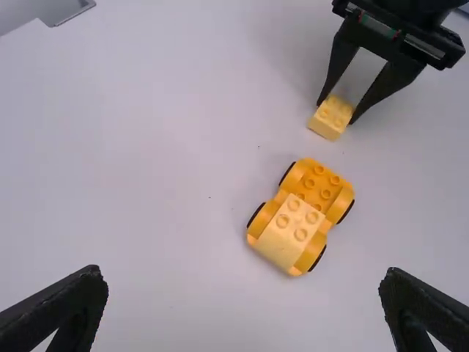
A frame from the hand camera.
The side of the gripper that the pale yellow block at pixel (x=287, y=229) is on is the right.
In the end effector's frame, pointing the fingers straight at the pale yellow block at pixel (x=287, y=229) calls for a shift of 1.3 inches right and 2.1 inches down.
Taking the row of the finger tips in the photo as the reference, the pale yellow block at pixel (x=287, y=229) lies above it.
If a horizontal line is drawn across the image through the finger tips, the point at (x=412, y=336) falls below it.
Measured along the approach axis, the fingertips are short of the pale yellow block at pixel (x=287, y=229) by 4.1 inches.
